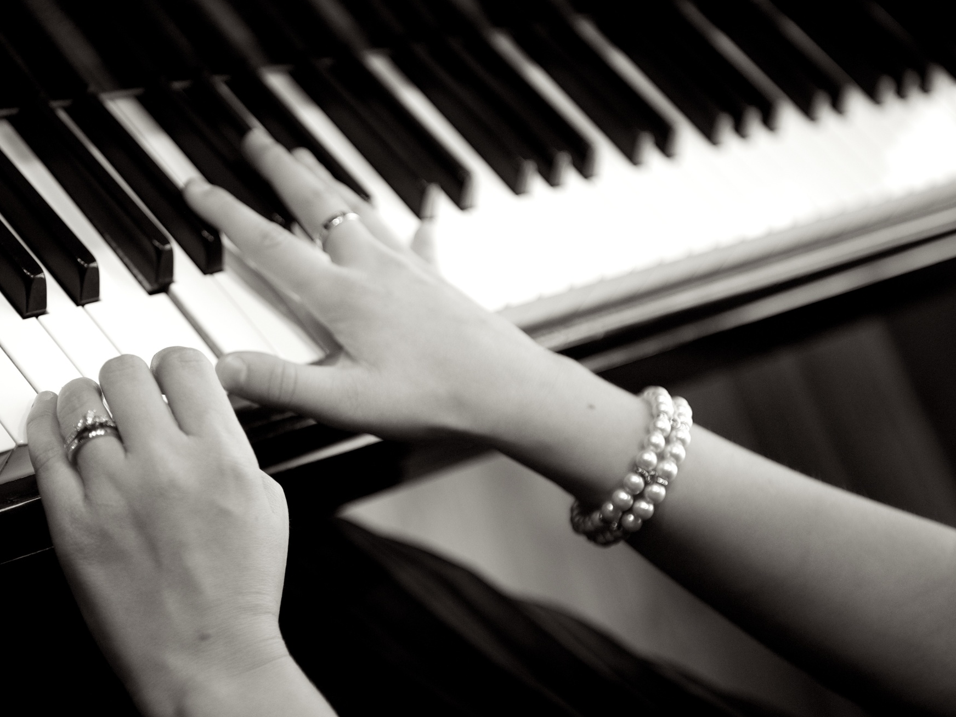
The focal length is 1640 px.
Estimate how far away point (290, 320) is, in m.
0.610
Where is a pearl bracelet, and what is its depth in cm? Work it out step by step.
Location: (641, 474)
Edges: (598, 544), (685, 400)
Apparent span = sqrt((685 - 598)^2 + (544 - 400)^2) = 168 px
True span: about 6.3 cm
Depth = focal length * true span / apparent span = 1640 * 6.3 / 168 = 61.5 cm
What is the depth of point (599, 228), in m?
0.696
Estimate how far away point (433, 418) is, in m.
0.589
